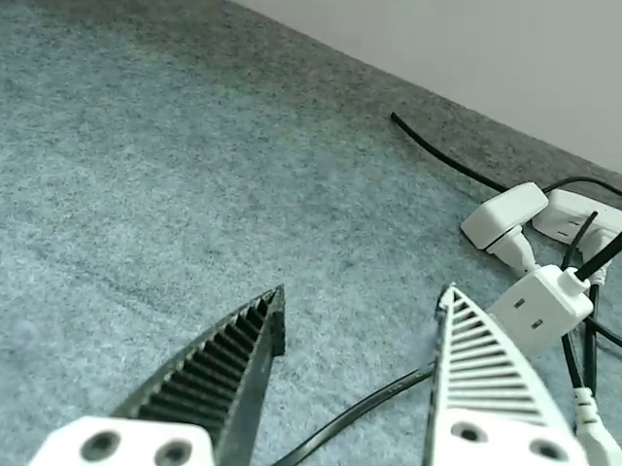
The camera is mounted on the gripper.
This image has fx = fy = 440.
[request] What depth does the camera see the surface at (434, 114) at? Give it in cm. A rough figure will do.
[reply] 38
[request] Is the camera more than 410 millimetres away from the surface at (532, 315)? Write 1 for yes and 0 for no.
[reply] 0
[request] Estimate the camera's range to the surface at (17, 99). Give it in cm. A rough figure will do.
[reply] 27
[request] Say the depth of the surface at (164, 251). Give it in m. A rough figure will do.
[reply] 0.23
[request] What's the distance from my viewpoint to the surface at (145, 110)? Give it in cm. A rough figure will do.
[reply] 29
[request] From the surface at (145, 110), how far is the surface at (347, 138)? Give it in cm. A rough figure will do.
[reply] 14
